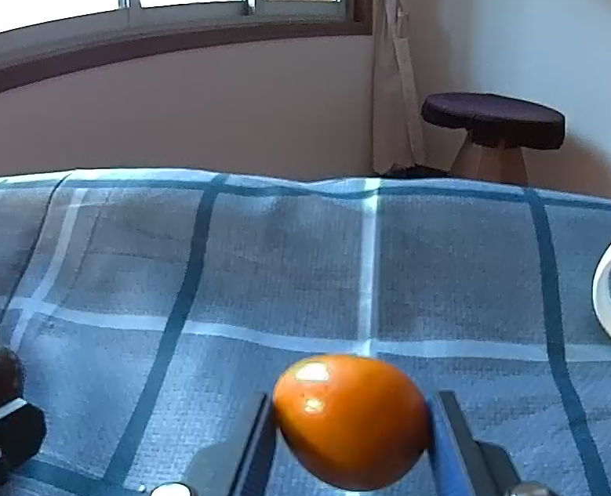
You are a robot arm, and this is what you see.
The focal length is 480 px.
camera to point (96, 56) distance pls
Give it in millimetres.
~1184 mm.
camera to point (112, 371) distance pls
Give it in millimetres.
~234 mm.
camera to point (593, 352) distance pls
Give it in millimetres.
~225 mm.
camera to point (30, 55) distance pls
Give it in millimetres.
~1056 mm.
